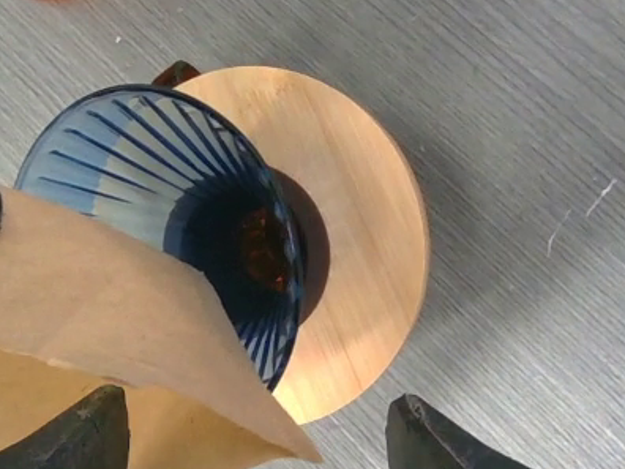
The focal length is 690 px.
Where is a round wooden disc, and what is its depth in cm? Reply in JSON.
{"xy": [321, 141], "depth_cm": 21.1}
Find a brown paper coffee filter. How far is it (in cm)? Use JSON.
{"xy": [43, 311], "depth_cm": 14.4}
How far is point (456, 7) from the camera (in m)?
0.277
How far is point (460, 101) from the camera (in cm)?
28.3
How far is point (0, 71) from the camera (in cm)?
36.6
